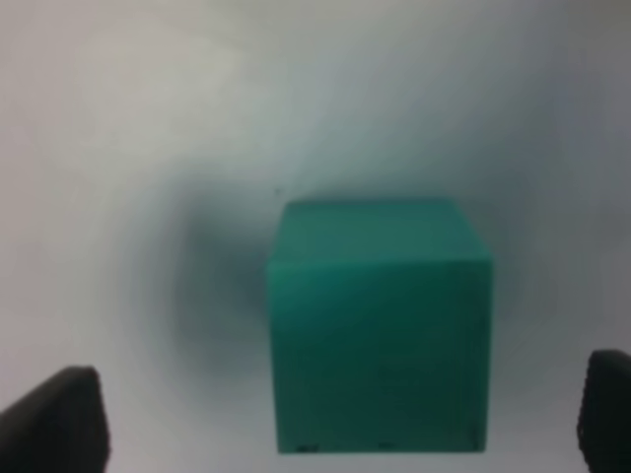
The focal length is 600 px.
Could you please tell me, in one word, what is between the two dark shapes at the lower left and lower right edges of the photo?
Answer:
Cube
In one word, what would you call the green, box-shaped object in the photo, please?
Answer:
Block
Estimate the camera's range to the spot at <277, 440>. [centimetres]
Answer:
11 cm
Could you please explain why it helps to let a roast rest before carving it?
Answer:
Resting lets the juices settle back through the meat, so less runs out when it is carved.
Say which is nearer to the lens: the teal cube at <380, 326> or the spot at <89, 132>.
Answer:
The teal cube at <380, 326>
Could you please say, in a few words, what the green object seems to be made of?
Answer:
Possibly smooth plastic
